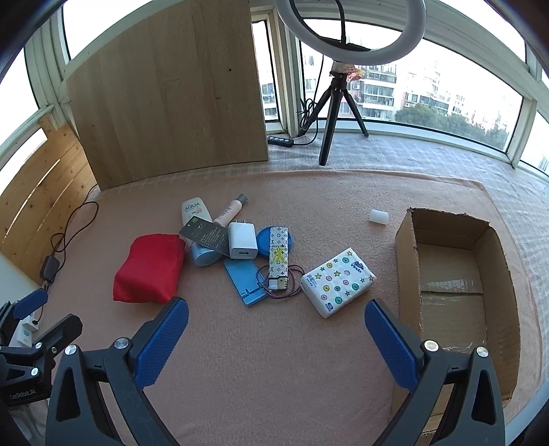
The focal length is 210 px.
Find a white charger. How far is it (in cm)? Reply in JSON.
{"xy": [243, 243], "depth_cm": 27.1}
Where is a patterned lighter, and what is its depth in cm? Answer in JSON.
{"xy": [279, 234], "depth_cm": 27.7}
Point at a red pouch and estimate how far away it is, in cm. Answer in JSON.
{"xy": [147, 276], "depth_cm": 23.8}
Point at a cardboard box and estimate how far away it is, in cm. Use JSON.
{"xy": [452, 256], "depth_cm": 24.0}
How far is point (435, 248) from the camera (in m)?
0.253
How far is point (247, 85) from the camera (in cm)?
32.4
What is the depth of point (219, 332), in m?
0.234
